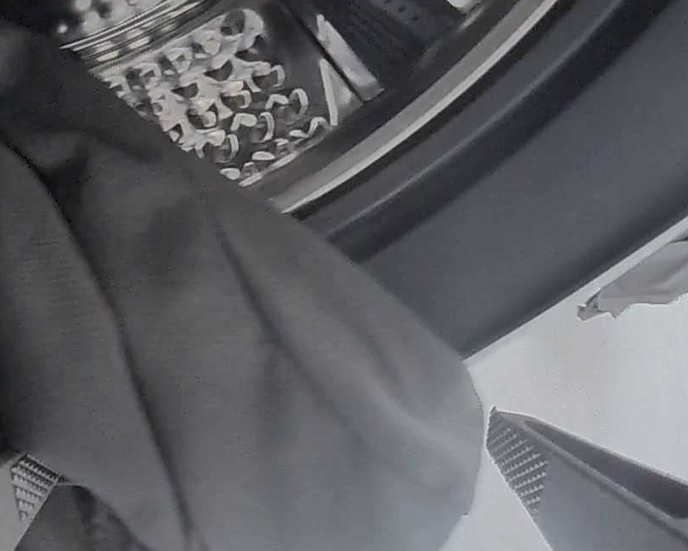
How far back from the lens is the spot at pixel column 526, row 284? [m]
0.143 m
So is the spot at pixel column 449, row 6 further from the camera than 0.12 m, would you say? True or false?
true
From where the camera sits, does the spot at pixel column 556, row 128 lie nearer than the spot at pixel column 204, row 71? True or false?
true
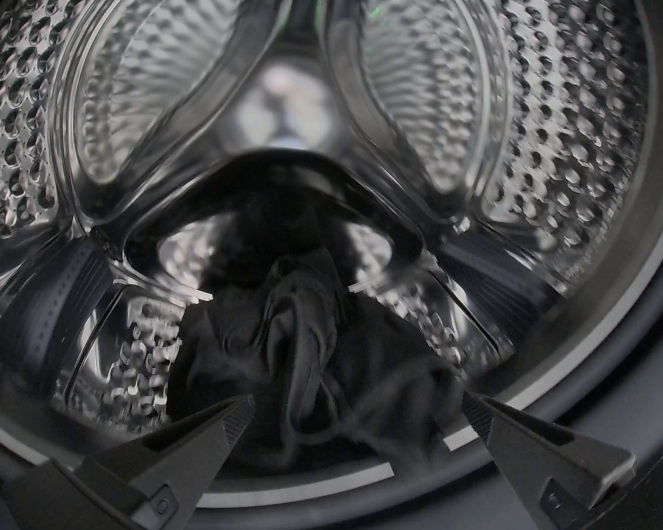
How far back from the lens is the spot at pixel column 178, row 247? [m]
0.230 m
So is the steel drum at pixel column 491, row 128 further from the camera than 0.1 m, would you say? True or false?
true
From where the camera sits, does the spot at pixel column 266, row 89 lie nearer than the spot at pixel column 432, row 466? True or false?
false
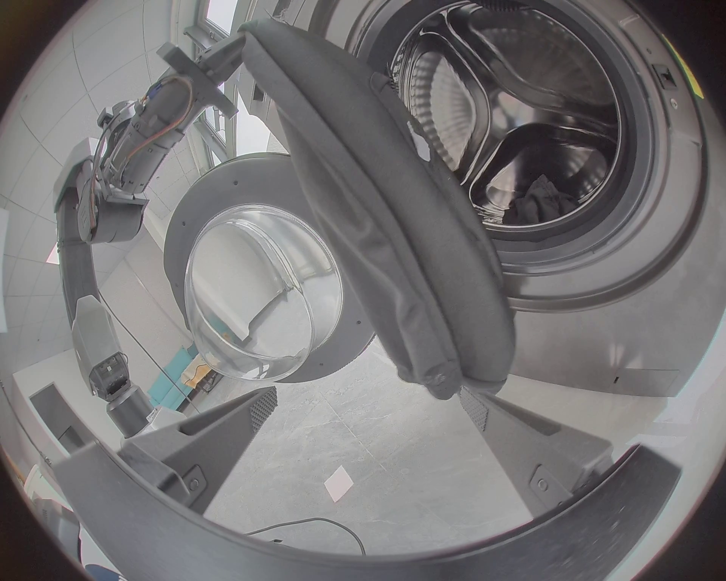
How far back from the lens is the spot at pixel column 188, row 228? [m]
0.257 m
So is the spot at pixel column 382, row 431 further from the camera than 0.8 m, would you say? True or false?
false
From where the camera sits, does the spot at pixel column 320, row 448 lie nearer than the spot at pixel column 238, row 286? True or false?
false
